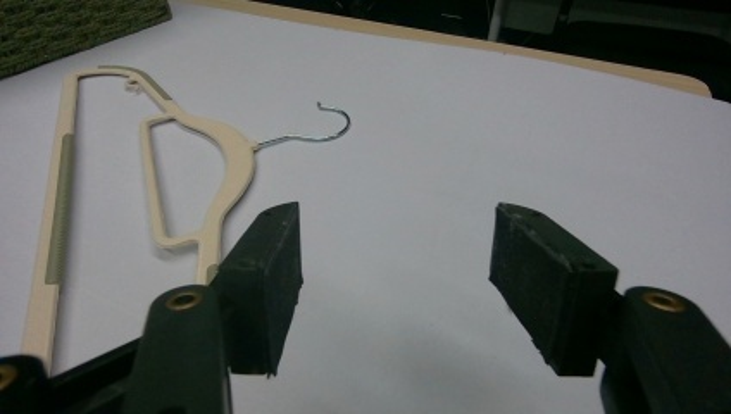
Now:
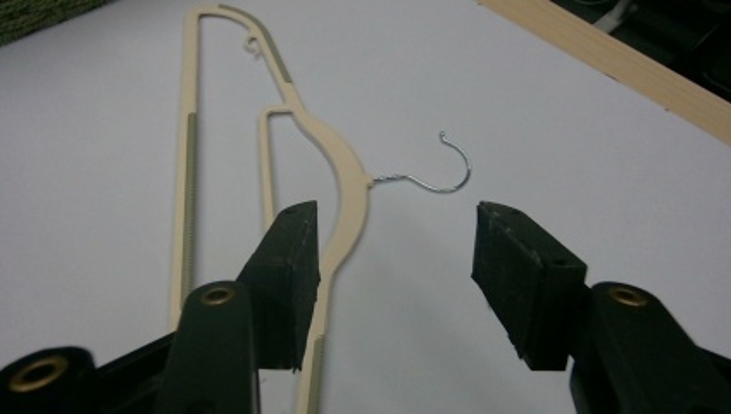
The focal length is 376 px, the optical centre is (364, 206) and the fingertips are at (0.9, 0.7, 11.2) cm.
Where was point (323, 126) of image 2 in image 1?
[204, 121]
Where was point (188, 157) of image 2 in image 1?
[64, 168]
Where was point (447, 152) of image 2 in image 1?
[326, 114]
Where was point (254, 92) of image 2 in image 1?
[135, 114]
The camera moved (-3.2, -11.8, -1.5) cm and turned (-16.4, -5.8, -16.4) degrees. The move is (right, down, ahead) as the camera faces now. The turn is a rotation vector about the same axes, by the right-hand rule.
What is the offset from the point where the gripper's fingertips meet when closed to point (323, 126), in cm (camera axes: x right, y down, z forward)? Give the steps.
Same point in image 1: (204, 121)
Lens distortion: small
With the camera's turn undone = (204, 121) rotated by (16.4, 5.8, 16.4) degrees = (278, -39)
Disparity in y = -39 − 126 = -165 px
Pixels from centre = -39 − 206 = -245 px
Depth = (focal length × move down − pixels from centre × move ahead) ÷ disparity = (376 × (-11.8) − (-245) × (-1.5)) ÷ (-165) = (-4436.8 − 367.5) ÷ (-165) = -4804.3 ÷ (-165) = 29.1 cm
Right of the camera = (x − centre x) × depth ÷ focal length = (323 − 364) × 29.1 ÷ 376 = -3.2 cm
Down from the camera = (y − centre y) × depth ÷ focal length = (126 − 206) × 29.1 ÷ 376 = -6.2 cm
From the fingertips = (right, down, depth) − fingertips = (-3.2, -6.2, 29.1) − (0.9, 0.7, 11.2) = (-4.1, -6.9, 17.9) cm
If I closed now, would that point be between the fingertips? no
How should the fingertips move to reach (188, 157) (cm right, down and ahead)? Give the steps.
Same point in image 1: (64, 168)
Lens distortion: small
With the camera's turn undone = (64, 168) rotated by (16.4, 5.8, 16.4) degrees = (133, -22)
Disparity in y = -22 − 157 = -179 px
Pixels from centre = -22 − 206 = -228 px
Depth = (focal length × move down − pixels from centre × move ahead) ÷ disparity = (376 × (-11.8) − (-228) × (-1.5)) ÷ (-179) = (-4436.8 − 342) ÷ (-179) = -4778.8 ÷ (-179) = 26.7 cm
Right of the camera = (x − centre x) × depth ÷ focal length = (188 − 364) × 26.7 ÷ 376 = -12.5 cm
Down from the camera = (y − centre y) × depth ÷ focal length = (157 − 206) × 26.7 ÷ 376 = -3.5 cm
From the fingertips = (right, down, depth) − fingertips = (-12.5, -3.5, 26.7) − (0.9, 0.7, 11.2) = (-13.4, -4.2, 15.5) cm
If I closed now, would that point be between the fingertips? no
